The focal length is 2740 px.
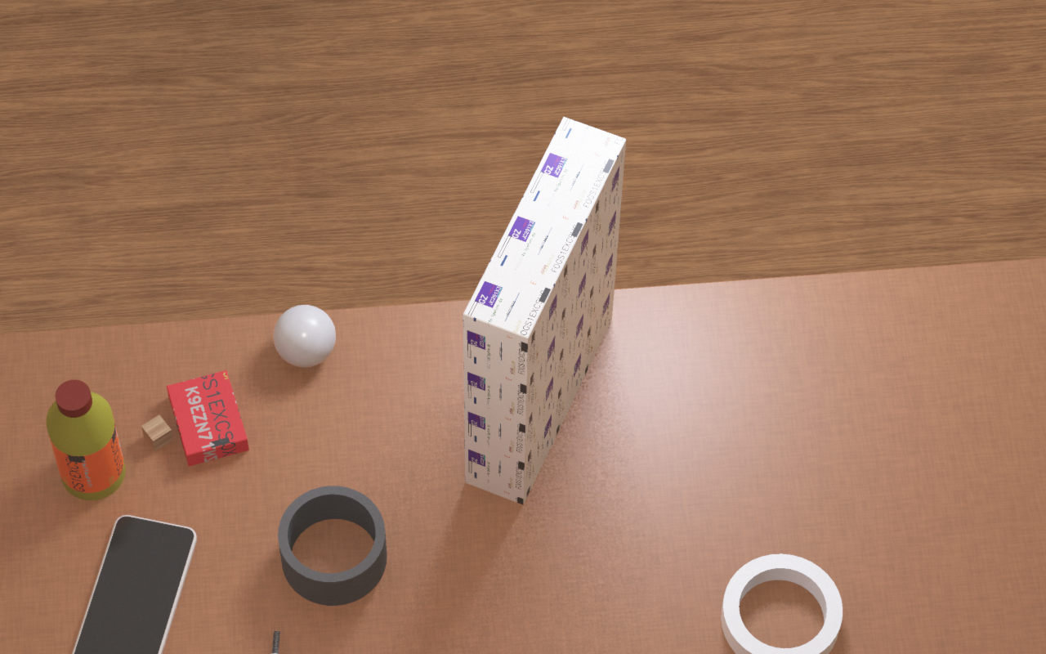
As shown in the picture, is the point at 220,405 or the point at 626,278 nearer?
the point at 220,405

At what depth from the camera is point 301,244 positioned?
3.610 meters

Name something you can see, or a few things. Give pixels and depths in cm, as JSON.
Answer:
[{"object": "cube", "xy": [157, 432], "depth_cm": 244.8}, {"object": "ball", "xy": [304, 336], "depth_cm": 246.2}]

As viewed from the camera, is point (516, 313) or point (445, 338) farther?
point (445, 338)

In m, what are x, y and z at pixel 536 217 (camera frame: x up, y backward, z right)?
(0.089, -2.242, 0.011)

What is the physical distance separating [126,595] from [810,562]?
1.951 feet

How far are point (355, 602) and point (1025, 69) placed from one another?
172.1 cm

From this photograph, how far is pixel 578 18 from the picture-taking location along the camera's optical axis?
3.804m

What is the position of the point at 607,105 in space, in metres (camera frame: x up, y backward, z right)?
(0.301, -3.730, 0.115)

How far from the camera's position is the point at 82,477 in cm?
239.7

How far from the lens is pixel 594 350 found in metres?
2.505

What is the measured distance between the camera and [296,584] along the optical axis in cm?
237.5

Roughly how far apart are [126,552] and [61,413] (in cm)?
14.8

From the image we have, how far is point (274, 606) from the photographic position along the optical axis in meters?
2.384

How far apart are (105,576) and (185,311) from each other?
1195 mm

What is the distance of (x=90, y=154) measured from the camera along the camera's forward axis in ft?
12.068

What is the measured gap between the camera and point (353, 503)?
94.17 inches

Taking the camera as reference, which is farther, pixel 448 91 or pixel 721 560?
pixel 448 91
